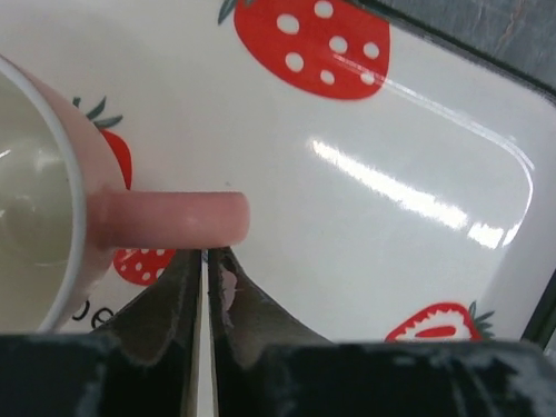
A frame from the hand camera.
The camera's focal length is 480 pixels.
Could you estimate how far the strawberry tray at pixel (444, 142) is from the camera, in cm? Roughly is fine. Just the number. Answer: 21
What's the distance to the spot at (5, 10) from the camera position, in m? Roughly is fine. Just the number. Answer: 0.18
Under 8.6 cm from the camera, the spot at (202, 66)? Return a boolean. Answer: False
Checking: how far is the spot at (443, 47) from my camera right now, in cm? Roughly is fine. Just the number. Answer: 19
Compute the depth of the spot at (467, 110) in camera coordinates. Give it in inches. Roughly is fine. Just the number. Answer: 8
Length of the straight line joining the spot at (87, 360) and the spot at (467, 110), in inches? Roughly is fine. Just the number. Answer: 8
